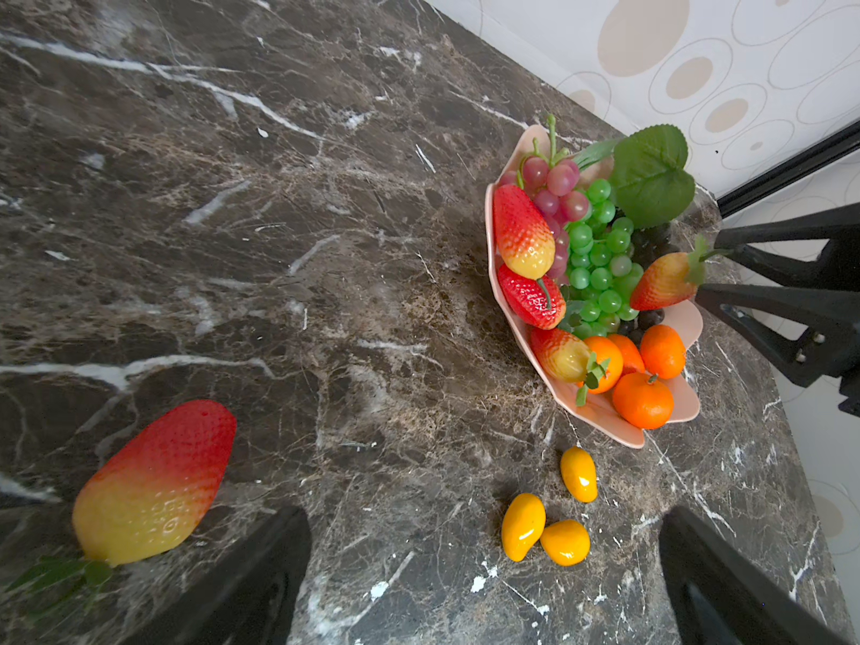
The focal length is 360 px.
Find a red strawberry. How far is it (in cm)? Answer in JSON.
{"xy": [525, 245], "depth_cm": 22.3}
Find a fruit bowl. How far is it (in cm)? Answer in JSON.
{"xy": [597, 413], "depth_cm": 26.1}
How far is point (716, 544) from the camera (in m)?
0.077
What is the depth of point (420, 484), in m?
0.223
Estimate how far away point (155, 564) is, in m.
0.153
